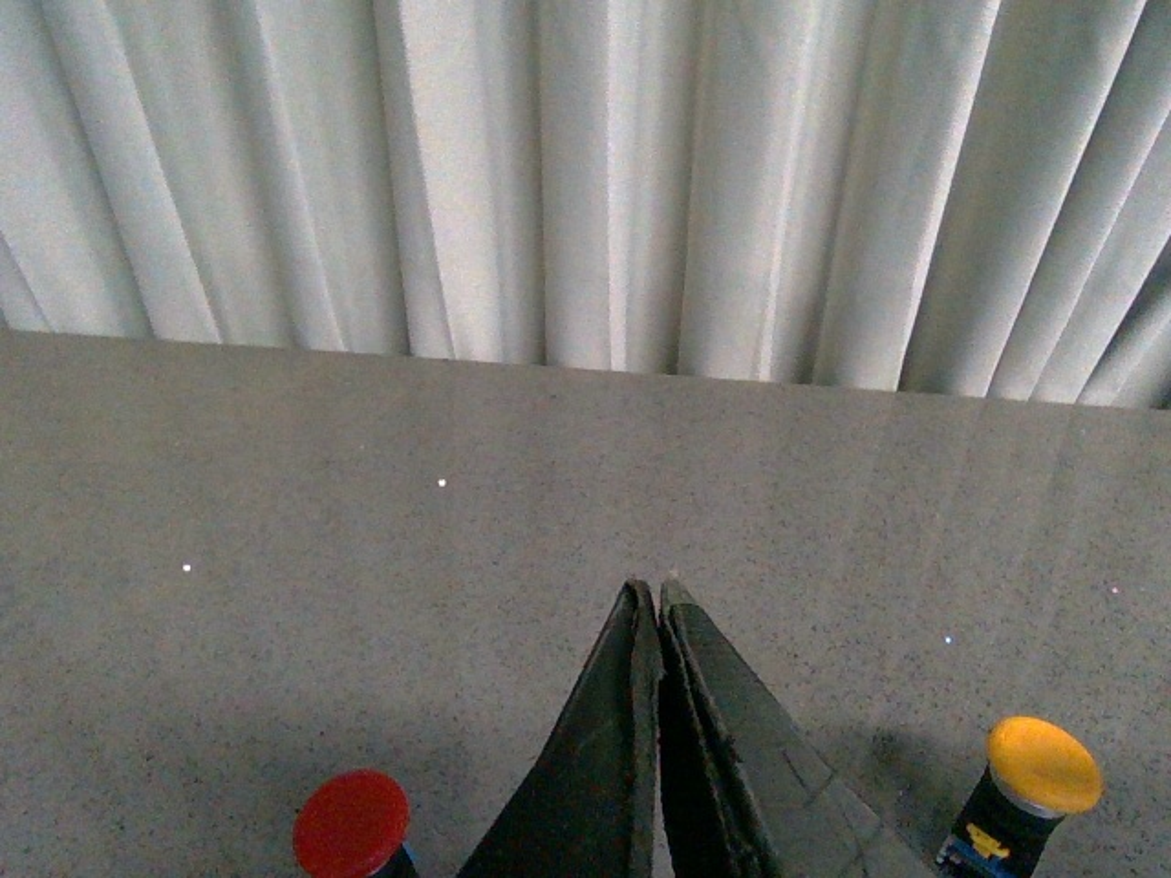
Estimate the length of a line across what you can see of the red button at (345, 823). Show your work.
Real size ≈ 3.9 cm
Edge pixels: (295, 823), (408, 823)
Apparent size = 408 − 295 = 113 px
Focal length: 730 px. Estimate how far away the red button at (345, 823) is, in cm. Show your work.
Depth = focal length × real size / apparent size = 730 × 3.9 / 113 = 25.2 cm
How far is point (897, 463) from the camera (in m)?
0.583
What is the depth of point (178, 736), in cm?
35.4
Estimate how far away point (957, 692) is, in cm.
38.6
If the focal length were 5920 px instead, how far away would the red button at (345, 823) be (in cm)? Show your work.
Depth = focal length × real size / apparent size = 5920 × 3.9 / 113 = 204.3 cm
